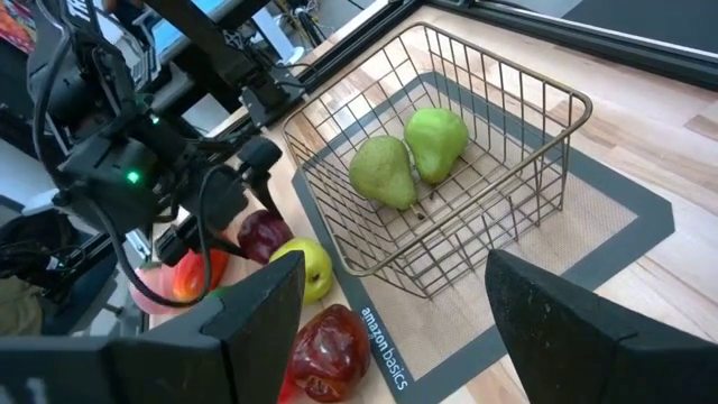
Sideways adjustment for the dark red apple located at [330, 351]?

Looks like 41 millimeters to the left.

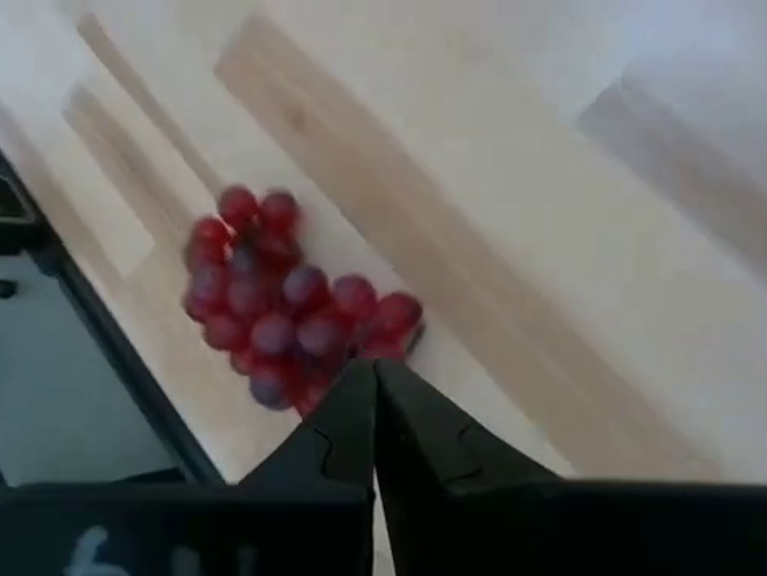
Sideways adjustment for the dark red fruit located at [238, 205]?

Looks like 49 millimeters to the left.

